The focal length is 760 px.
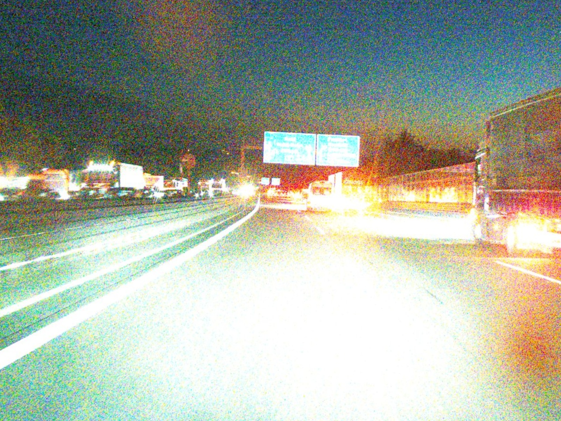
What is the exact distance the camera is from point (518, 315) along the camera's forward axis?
975 centimetres

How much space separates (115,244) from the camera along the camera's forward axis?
1828 cm

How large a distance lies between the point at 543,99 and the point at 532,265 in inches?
152

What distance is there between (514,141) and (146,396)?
16.2 meters

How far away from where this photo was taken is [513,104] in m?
20.3

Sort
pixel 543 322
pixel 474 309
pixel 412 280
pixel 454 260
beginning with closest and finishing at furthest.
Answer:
1. pixel 543 322
2. pixel 474 309
3. pixel 412 280
4. pixel 454 260

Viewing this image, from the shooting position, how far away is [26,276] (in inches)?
485

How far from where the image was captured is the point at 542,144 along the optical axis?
17808mm

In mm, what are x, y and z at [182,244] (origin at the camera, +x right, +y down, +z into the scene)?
(-2838, 950, 22526)

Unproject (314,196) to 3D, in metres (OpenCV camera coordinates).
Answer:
(2.92, -1.10, 64.01)

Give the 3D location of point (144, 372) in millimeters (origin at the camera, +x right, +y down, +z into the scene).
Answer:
(-1160, 1319, 6664)

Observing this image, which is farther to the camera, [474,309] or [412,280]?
[412,280]

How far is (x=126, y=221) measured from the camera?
18323mm

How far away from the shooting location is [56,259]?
14.7m

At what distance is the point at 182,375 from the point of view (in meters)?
6.57

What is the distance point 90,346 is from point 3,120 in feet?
236

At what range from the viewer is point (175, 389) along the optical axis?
19.8 feet

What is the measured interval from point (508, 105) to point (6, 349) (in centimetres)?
1636

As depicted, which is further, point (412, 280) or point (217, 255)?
point (217, 255)

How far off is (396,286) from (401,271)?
2483 mm

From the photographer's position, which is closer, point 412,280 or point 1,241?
point 1,241

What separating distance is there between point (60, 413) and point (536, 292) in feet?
28.6

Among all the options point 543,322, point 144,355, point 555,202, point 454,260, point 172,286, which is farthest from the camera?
point 454,260
